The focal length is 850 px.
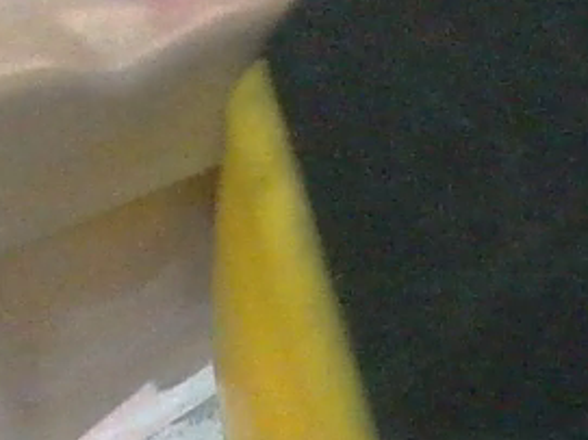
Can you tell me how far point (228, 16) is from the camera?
0.073 m

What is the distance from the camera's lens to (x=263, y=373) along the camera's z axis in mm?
77

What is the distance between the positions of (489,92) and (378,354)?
0.84 inches

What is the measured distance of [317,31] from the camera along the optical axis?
71 mm

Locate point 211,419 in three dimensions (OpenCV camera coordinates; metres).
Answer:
(-0.013, 0.033, 0.143)

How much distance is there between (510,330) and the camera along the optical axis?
5.6 cm

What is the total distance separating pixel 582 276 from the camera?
52 millimetres

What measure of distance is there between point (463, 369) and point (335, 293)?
1.4 cm

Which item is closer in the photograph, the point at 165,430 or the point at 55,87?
the point at 55,87

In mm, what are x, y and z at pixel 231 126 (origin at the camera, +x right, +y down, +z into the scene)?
(-5, -8, 80)

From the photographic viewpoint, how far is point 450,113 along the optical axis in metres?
0.060

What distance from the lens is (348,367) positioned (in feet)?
0.219

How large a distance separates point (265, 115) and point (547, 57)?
2.9cm

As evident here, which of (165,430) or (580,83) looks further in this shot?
(165,430)

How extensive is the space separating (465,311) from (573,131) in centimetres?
1.5

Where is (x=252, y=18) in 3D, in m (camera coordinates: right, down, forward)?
(-0.003, -0.017, 0.074)

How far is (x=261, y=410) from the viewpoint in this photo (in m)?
0.077

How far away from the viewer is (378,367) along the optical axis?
6.4 centimetres
